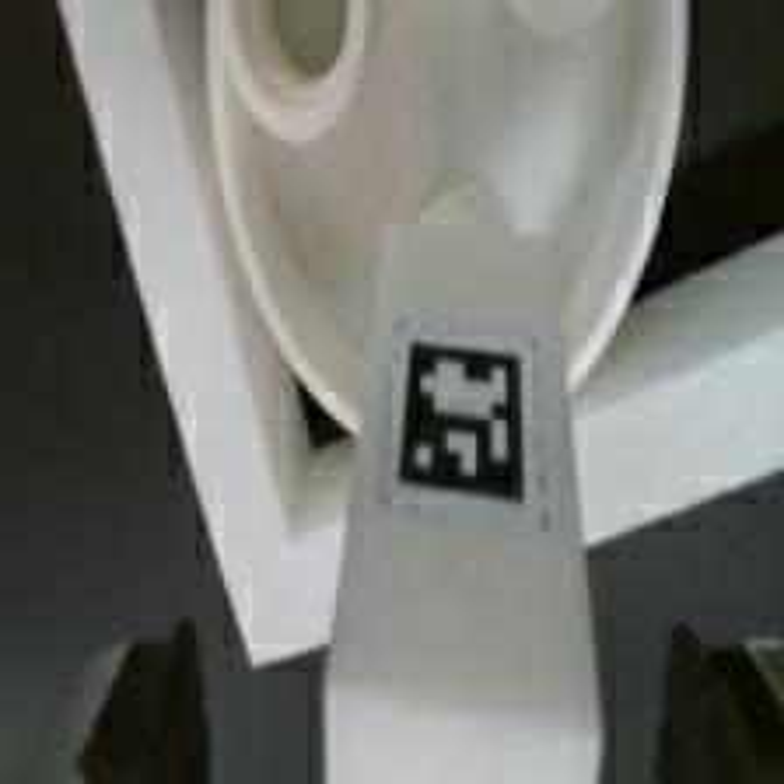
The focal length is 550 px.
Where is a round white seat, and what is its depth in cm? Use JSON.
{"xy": [561, 176], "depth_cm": 14.0}
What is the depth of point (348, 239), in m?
0.15
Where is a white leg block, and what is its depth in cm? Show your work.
Pixel: (456, 561)
Endpoints: (355, 491), (575, 491)
Span in pixels = 575 - 355 = 220 px
True span ≈ 3.4 cm
Depth = focal length · true span / span in pixels = 550 · 3.4 / 220 = 8.5 cm
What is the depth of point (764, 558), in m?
0.17
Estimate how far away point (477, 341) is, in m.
0.10
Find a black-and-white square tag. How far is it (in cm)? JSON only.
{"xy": [456, 421], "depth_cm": 9.3}
